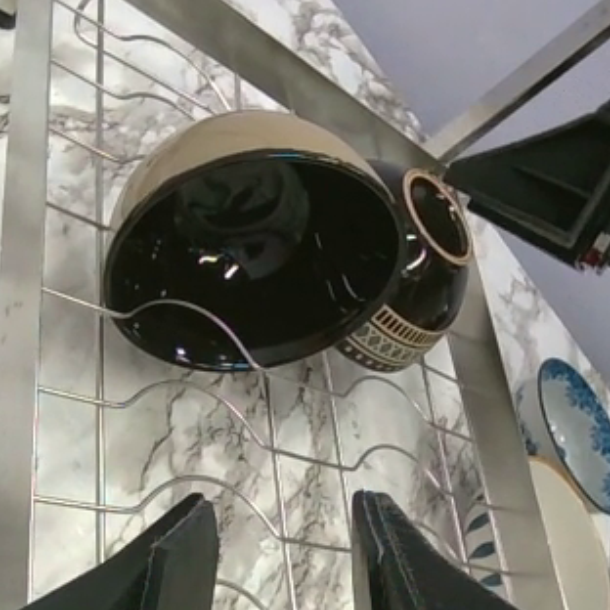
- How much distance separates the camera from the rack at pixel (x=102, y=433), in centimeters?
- Approximately 31.3cm.
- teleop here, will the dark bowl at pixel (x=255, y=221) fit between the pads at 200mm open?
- yes
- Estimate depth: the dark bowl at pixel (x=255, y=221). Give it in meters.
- Around 0.297m.
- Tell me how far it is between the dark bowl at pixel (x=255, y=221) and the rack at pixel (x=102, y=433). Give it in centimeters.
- Straight line: 10.5cm.
